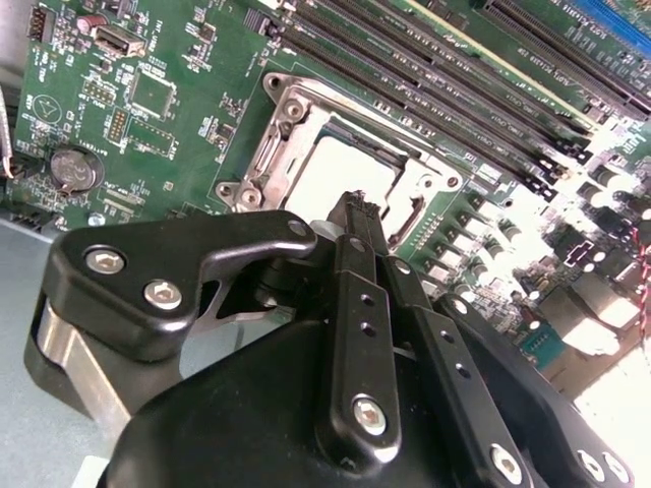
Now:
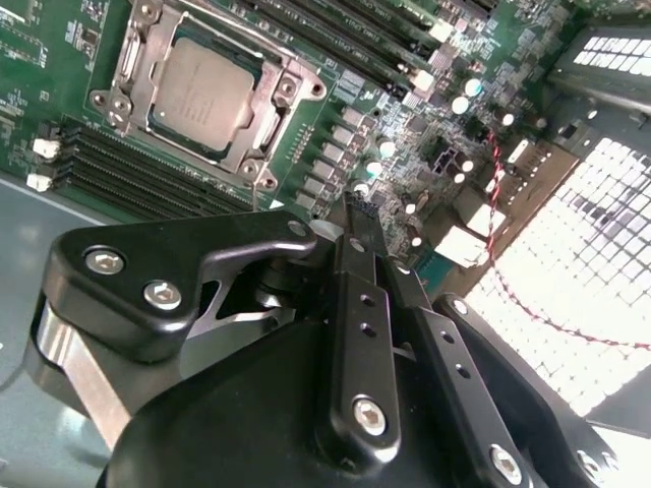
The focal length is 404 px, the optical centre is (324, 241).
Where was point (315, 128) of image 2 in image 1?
[444, 217]
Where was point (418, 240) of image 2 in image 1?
[536, 323]
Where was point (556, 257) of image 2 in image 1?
out of view
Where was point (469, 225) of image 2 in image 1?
[601, 317]
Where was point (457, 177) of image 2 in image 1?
[587, 267]
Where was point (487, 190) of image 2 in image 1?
[618, 280]
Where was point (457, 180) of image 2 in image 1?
[586, 269]
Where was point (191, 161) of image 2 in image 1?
hidden
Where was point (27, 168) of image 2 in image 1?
hidden
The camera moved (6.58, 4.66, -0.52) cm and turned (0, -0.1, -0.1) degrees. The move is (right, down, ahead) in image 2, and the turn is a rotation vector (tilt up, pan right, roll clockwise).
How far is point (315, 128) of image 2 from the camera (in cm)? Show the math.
Match in image 1: (444, 217)
Lens distortion: small
Corrected for the turn = (444, 217) rotated by (0, 0.1, 0.1) degrees = (445, 217)
Shift in x = 445 − 315 = 130 px
Pixels from centre = 445 − 324 = 121 px
Depth = (focal length × move right − pixels from centre × move ahead) / shift = (404 × 6.58 − 121 × (-0.52)) / 130 = (2658.32 − (-62.92)) / 130 = 2721.24 / 130 = 20.9 cm
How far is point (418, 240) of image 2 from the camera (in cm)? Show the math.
Match in image 1: (536, 323)
Lens distortion: small
Corrected for the turn = (536, 323) rotated by (0, 0.1, 0.1) degrees = (537, 323)
Shift in x = 537 − 418 = 119 px
Pixels from centre = 537 − 324 = 213 px
Depth = (focal length × move right − pixels from centre × move ahead) / shift = (404 × 6.58 − 213 × (-0.52)) / 119 = (2658.32 − (-110.76)) / 119 = 2769.08 / 119 = 23.3 cm
